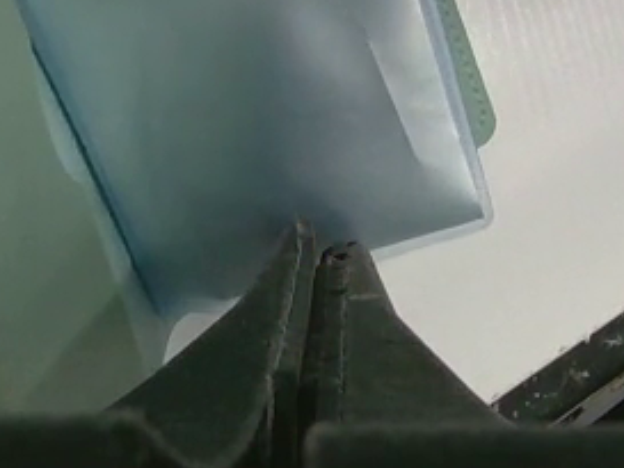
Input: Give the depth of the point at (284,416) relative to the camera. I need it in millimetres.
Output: It's about 80 mm away.
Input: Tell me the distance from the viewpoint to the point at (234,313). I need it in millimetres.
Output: Estimated at 109 mm.
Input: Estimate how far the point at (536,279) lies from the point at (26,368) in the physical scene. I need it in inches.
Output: Roughly 5 in.
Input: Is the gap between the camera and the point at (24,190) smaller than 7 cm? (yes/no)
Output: No
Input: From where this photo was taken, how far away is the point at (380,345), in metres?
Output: The point at (380,345) sits about 0.10 m away.
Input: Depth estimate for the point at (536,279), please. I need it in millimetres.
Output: It's about 210 mm away.
